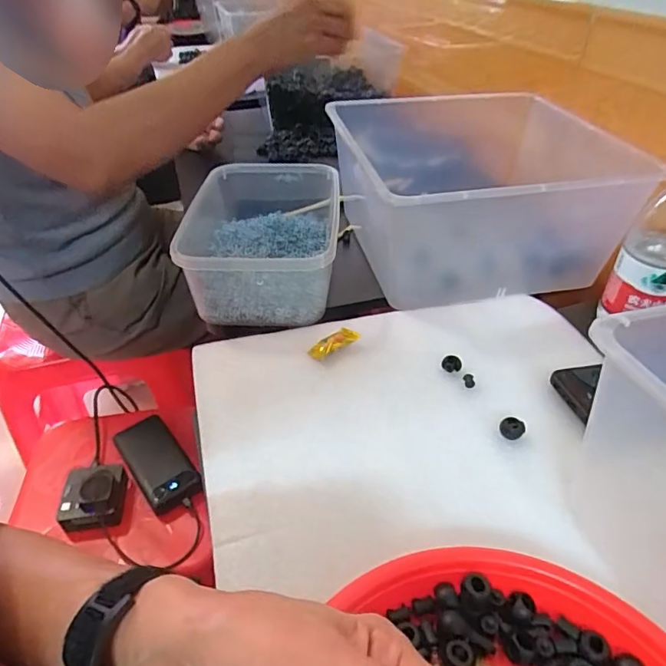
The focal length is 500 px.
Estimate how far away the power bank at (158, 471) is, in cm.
71.0
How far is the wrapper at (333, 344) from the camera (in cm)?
48.4
